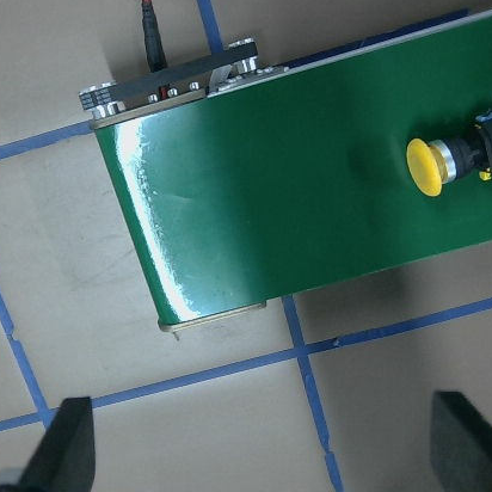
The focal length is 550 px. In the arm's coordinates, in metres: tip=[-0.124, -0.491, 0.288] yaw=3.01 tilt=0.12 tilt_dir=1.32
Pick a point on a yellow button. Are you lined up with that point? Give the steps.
Yellow button: at (422, 163)
Where the gripper would land: (238, 214)
Error right in the image ~ 0.116 m
Error up in the image ~ 0.035 m
Image right, in the arm's axes = (cos(yaw), sin(yaw)) = (cos(3.01), sin(3.01)) = (-0.991, 0.131)
Image up, in the arm's axes = (-sin(yaw), cos(yaw)) = (-0.131, -0.991)
Move = error right * image right + error up * image up = 0.116 * (-0.991, 0.131) + 0.035 * (-0.131, -0.991) = (-0.120, -0.019) m
Goal = tip + move = (-0.124, -0.491) + (-0.120, -0.019) = (-0.244, -0.510) m
Length of the move = sqrt((-0.120)**2 + (-0.019)**2) = 0.121 m
Lined up (within 0.02 m)? 0.121 >= 0.02, so no
